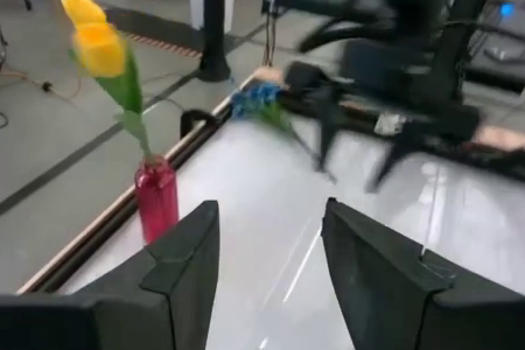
If the red vase were pushed to the left in the image, would it end up nearer the photo's centre? no
Starting from the centre of the picture, which direction leads away from the red vase, left or right? right
